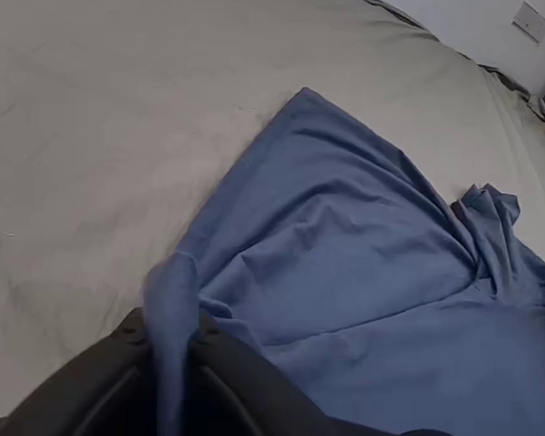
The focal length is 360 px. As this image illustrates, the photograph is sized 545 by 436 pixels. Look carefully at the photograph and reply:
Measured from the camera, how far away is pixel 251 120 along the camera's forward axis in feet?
1.25

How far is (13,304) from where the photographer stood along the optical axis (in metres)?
0.18

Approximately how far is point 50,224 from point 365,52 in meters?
0.67

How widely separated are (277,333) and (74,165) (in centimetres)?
19.9

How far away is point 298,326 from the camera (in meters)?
0.26

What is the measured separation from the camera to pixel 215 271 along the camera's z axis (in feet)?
0.84

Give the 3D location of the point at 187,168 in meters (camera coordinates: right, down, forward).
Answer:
(-0.072, -0.042, 0.304)

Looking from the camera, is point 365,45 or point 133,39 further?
point 365,45

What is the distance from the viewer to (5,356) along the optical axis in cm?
16.3

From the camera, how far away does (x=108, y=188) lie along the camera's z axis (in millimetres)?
258

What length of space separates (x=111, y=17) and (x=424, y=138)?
1.625 feet

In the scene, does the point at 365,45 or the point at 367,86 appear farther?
the point at 365,45

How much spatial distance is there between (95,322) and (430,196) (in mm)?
378

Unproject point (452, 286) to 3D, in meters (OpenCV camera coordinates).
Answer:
(0.191, 0.075, 0.360)

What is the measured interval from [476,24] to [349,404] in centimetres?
134.1

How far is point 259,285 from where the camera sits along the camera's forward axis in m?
0.27

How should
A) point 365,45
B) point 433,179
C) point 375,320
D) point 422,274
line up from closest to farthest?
point 375,320 < point 422,274 < point 433,179 < point 365,45

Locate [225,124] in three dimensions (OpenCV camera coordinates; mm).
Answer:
(-46, -94, 360)

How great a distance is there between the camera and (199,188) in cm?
29.7

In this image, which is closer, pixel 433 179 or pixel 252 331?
pixel 252 331

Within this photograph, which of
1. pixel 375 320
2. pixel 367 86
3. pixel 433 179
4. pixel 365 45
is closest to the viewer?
pixel 375 320

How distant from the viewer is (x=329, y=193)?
1.175ft

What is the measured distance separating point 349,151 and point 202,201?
19.5 centimetres
